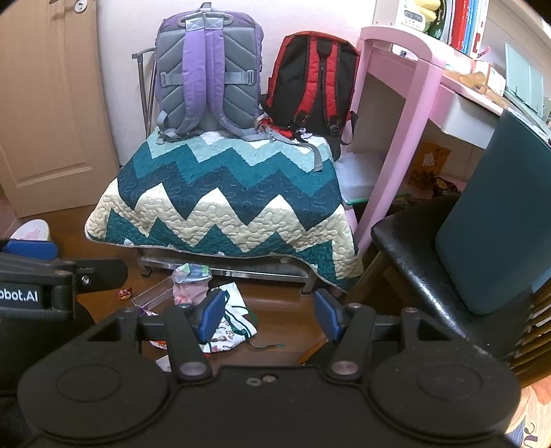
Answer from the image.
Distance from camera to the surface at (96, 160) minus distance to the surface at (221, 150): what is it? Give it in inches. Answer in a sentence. The additional distance from the camera to the surface at (96, 160), beyond the surface at (221, 150), is 7.4 inches.
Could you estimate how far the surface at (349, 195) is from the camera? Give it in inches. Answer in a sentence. The distance between the lens and the surface at (349, 195) is 31.2 inches.
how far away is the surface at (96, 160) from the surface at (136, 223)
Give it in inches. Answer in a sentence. A string stretched from the surface at (136, 223) to the surface at (96, 160) would measure 22.3 inches.
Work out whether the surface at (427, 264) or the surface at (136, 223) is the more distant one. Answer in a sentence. Comparing how far the surface at (427, 264) and the surface at (136, 223) are from the camera, the farther is the surface at (136, 223).
